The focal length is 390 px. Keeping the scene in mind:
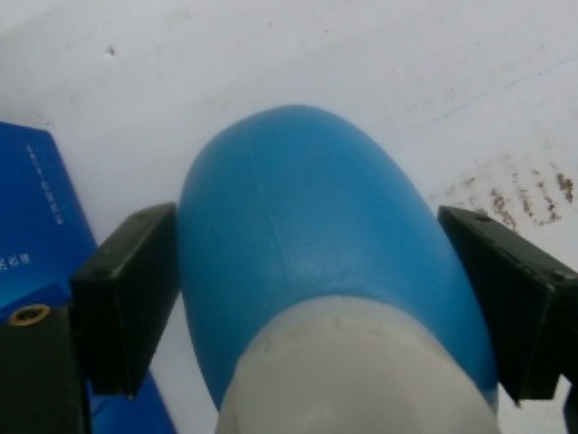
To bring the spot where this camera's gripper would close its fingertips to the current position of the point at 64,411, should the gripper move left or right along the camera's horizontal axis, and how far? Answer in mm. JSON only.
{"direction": "left", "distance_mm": 32}

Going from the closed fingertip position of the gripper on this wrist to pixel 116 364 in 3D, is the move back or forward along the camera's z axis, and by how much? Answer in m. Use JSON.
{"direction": "back", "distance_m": 0.041}

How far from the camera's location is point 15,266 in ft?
0.557

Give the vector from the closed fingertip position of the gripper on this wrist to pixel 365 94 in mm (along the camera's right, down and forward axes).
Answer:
(39, -76, 107)

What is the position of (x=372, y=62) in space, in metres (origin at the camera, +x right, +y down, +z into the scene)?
(0.046, -0.085, 0.219)

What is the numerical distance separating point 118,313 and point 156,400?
0.204 metres

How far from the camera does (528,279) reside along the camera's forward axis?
7.5 cm

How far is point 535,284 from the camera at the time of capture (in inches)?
2.87

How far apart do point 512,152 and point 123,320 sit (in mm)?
219

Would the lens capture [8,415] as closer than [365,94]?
Yes

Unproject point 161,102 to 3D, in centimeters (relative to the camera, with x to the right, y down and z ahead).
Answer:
(-7.6, -6.8, 22.8)

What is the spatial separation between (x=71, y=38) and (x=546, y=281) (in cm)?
26.3

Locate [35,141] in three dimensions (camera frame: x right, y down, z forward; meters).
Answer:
(-0.145, -0.043, 0.215)

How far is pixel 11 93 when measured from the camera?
0.232 m

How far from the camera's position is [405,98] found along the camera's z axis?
0.722ft

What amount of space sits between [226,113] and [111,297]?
0.175m

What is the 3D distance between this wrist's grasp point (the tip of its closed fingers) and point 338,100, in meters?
0.133

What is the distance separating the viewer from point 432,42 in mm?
216

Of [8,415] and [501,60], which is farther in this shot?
[501,60]

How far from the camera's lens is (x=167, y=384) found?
247mm

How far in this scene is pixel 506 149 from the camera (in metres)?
0.219

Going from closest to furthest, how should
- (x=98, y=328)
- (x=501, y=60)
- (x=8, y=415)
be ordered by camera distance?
(x=8, y=415), (x=98, y=328), (x=501, y=60)

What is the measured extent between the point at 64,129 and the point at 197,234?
21.8 cm

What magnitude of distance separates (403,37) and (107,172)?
0.188 metres

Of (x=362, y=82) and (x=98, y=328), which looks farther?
(x=362, y=82)

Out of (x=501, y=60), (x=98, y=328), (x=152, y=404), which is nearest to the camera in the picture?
(x=98, y=328)

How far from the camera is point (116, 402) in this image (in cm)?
20.6
